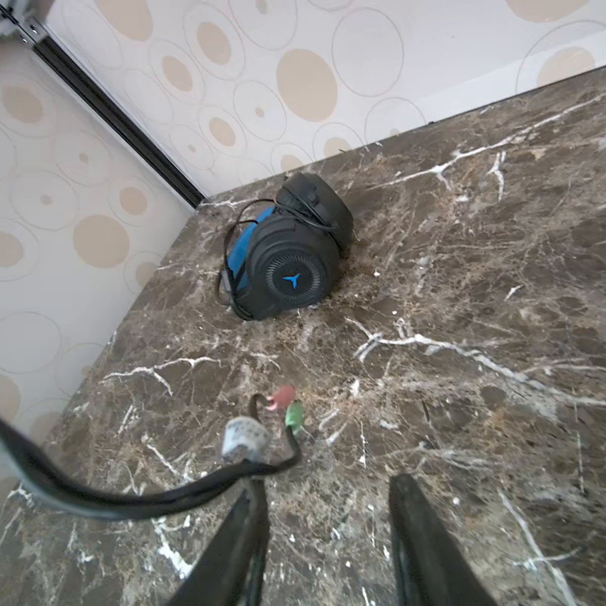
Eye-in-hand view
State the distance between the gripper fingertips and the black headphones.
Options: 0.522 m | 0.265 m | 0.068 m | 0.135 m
0.265 m
